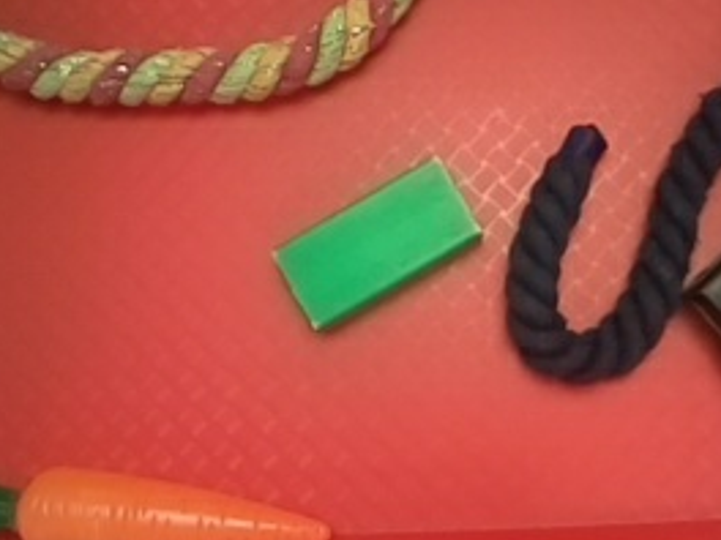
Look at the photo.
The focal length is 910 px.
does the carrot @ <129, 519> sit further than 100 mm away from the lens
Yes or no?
Yes.
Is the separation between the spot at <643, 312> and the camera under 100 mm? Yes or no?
No.
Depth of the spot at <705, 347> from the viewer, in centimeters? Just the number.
26.4
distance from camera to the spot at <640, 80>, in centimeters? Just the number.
28.1
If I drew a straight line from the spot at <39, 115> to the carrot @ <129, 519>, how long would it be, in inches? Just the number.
5.3
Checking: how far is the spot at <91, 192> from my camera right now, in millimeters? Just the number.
301
